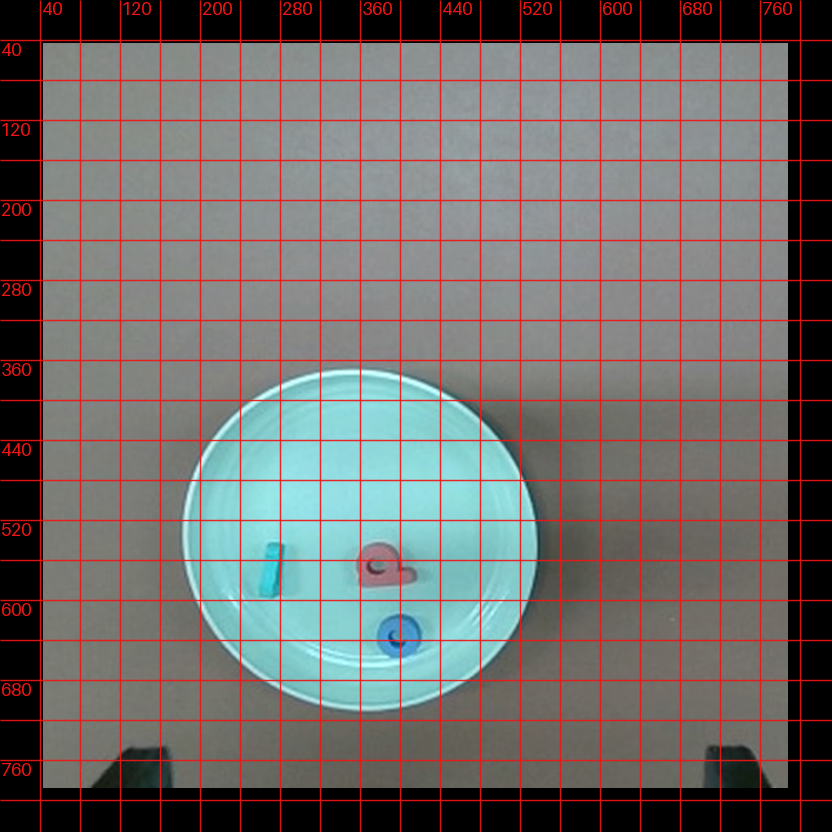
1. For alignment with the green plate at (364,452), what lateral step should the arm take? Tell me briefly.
Something like 66 mm left.
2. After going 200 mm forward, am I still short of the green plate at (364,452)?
yes
